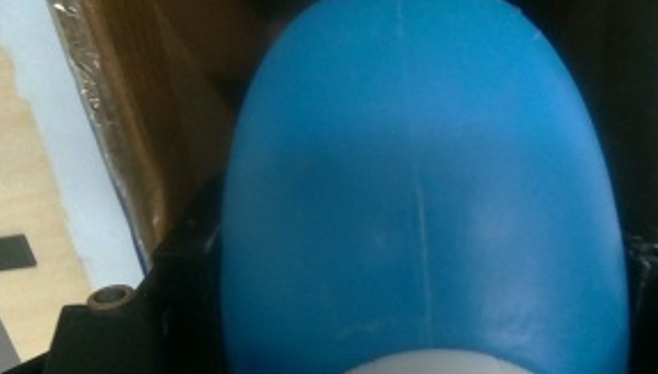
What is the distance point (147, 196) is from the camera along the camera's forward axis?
0.278 ft

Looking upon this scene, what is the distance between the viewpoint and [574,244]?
0.220ft

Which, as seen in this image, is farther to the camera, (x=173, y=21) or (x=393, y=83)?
(x=173, y=21)

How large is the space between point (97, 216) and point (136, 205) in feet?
0.682

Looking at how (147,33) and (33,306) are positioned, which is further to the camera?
(33,306)

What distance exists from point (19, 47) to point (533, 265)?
0.859 ft

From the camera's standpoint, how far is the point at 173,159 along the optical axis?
0.084 m

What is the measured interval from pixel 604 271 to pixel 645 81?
0.043 metres

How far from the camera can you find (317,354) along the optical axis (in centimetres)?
6.5

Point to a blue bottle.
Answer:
(425, 196)

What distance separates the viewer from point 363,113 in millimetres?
71

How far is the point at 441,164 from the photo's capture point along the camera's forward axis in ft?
0.223

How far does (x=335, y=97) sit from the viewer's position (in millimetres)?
73

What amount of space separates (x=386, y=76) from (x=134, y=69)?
0.046 metres

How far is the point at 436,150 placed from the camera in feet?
0.225

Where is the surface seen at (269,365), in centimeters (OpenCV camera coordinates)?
(-0.8, 2.4, 6.8)

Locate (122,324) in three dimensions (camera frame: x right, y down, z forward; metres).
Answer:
(-0.027, 0.018, 0.067)

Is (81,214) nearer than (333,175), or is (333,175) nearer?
(333,175)
